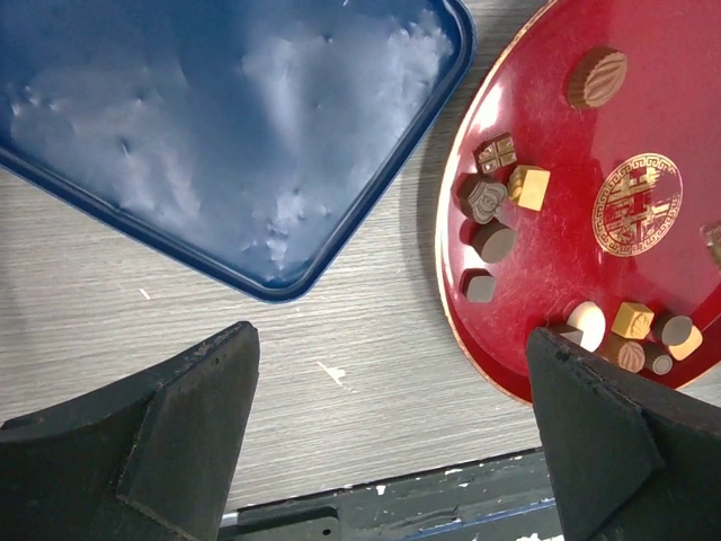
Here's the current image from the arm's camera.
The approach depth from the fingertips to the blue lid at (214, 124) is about 12.7 centimetres.
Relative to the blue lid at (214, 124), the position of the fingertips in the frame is lower.
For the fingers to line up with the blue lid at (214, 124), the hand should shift 8.8 centimetres to the left.
